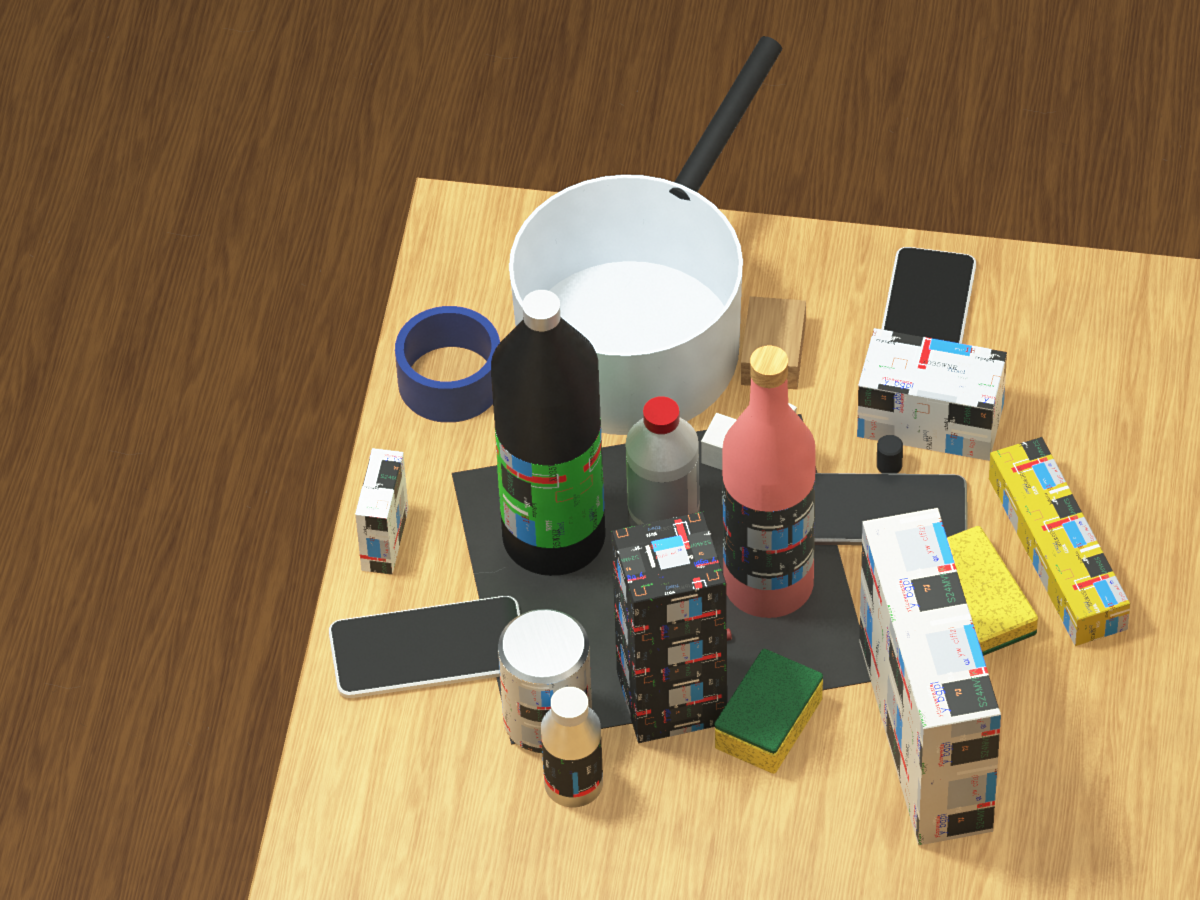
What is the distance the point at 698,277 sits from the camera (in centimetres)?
444.7

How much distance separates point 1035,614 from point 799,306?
378 millimetres

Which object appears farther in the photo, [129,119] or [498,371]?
[129,119]

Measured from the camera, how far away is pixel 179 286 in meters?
5.449

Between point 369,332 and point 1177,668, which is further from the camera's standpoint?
point 369,332

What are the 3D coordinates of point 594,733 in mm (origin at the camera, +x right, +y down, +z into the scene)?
(-4, 228, 4063)

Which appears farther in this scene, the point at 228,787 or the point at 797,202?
the point at 797,202

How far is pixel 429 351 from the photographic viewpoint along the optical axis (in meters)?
4.415

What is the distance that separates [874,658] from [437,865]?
0.398m

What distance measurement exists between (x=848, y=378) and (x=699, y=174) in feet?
0.721

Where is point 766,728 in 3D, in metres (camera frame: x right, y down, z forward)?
(0.136, 0.228, 4.120)

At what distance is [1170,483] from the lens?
14.134ft

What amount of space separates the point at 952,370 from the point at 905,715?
15.19 inches

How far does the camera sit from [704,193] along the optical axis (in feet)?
18.076

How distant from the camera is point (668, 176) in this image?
5.526 meters

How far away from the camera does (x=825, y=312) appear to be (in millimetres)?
4431

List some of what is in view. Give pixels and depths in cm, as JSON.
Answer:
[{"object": "pot", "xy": [647, 272], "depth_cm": 445.8}]

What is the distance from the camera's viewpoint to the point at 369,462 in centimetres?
424.0
